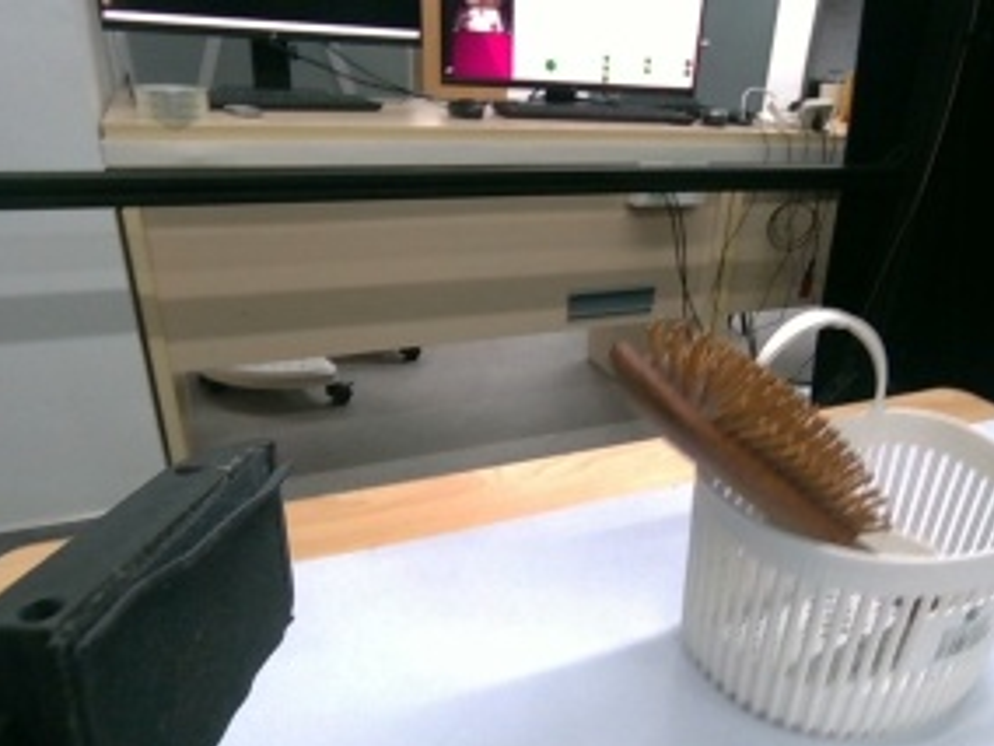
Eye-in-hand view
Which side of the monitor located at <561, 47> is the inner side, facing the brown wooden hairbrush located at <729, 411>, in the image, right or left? right
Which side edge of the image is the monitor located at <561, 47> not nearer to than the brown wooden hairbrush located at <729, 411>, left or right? right
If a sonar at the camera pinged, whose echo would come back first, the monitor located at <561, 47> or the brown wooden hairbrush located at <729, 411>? the brown wooden hairbrush
